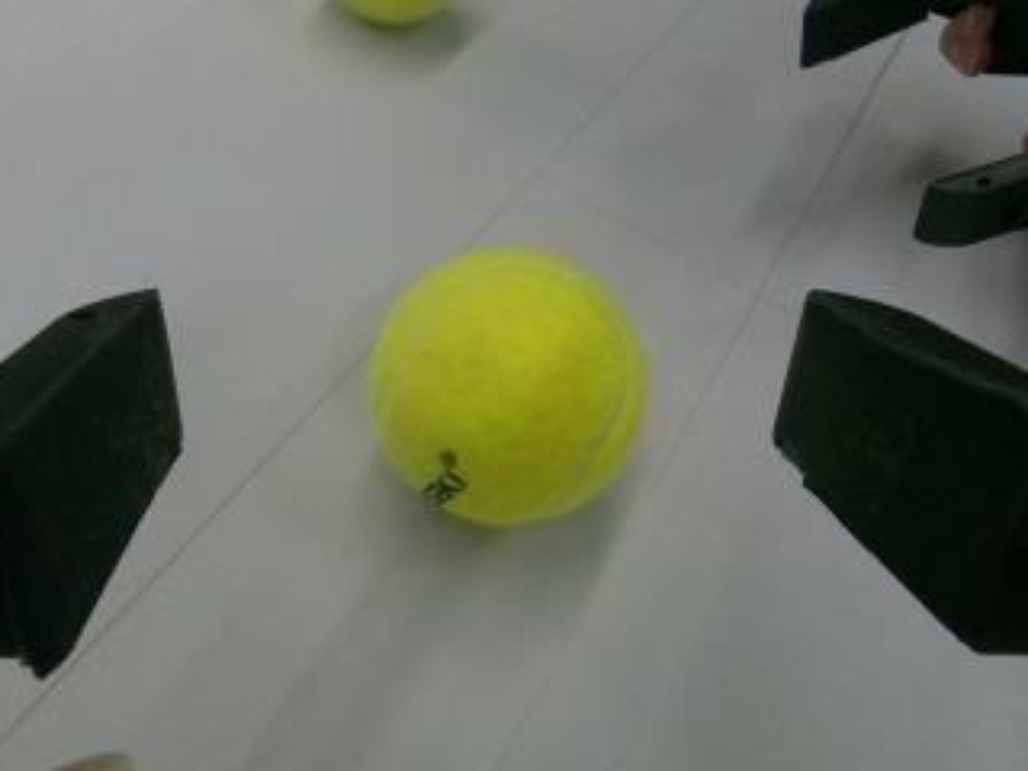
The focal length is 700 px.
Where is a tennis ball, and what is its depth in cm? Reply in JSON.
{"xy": [505, 377], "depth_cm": 14.0}
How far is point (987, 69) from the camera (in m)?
0.24
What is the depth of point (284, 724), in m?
0.16
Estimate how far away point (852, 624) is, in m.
0.18
